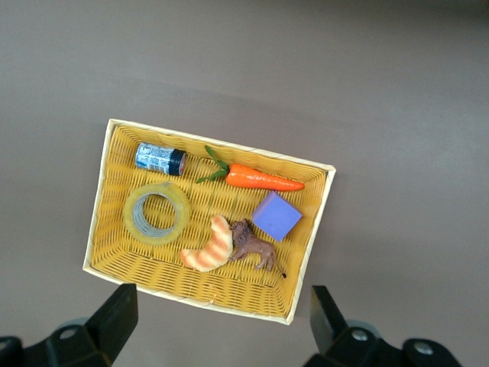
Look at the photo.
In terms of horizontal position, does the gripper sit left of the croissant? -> no
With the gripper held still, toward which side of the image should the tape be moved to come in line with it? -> right
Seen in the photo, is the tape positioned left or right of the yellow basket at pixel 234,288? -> left
